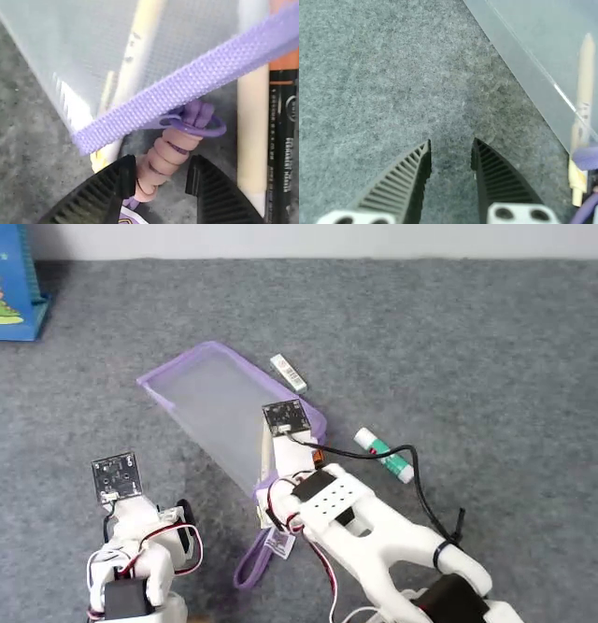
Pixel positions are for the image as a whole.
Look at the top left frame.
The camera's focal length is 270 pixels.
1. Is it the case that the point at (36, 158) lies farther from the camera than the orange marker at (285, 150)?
Yes
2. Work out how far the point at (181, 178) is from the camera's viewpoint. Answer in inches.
5.3 in
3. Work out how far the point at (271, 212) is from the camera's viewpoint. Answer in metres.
0.120 m
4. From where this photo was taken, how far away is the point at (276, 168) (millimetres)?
116 mm
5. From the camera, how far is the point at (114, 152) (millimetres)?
133 mm
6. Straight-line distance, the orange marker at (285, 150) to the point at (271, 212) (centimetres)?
3.0 cm
